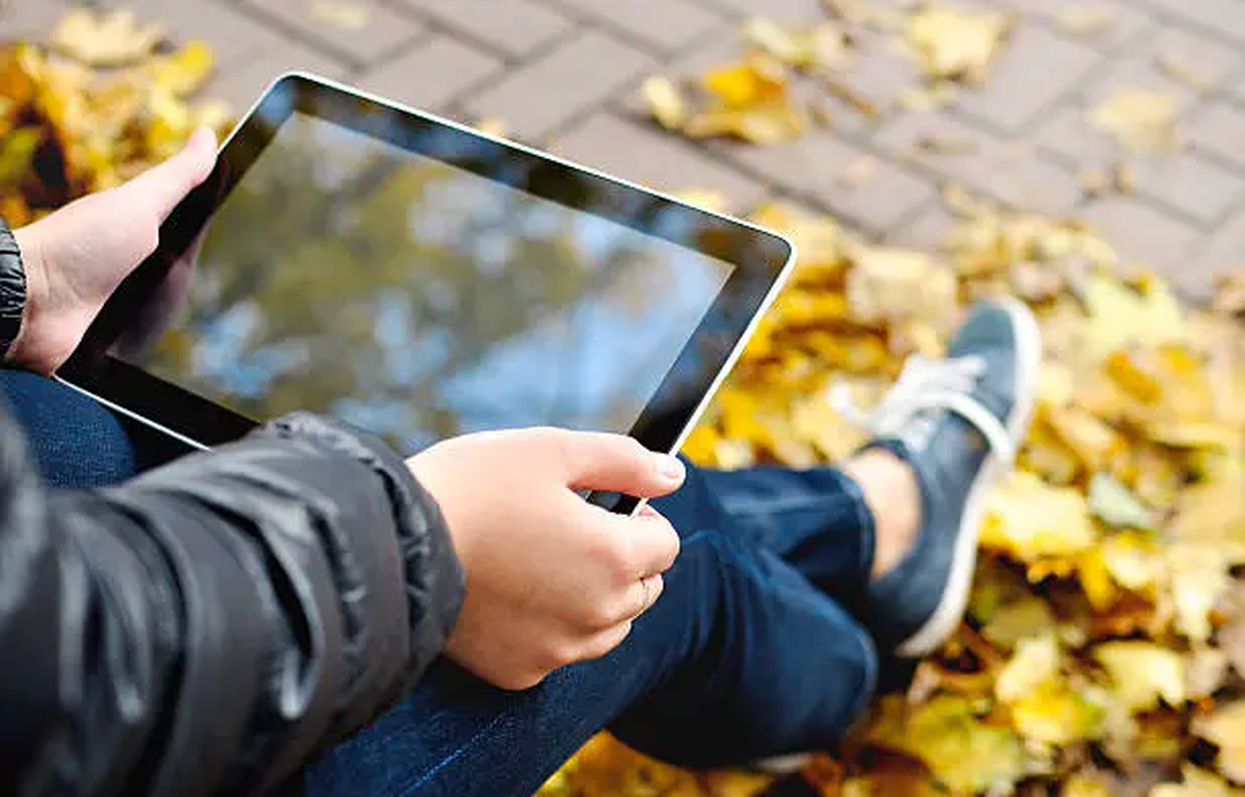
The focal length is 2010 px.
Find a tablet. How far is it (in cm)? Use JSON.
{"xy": [422, 287], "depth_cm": 85.5}
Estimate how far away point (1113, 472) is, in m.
1.122
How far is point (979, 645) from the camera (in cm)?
104.7
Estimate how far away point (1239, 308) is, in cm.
120.7
